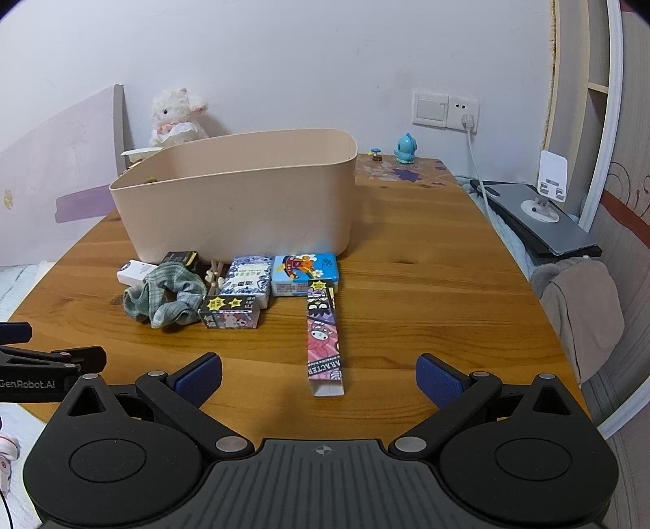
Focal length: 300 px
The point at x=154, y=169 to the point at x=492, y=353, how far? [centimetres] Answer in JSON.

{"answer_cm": 49.8}

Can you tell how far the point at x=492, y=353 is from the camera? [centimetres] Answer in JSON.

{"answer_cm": 24.0}

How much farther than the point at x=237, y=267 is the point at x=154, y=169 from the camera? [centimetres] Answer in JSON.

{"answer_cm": 7.9}

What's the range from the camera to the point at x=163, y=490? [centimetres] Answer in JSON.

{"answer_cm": 3.9}

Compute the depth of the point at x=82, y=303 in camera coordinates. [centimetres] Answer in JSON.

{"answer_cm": 30.5}

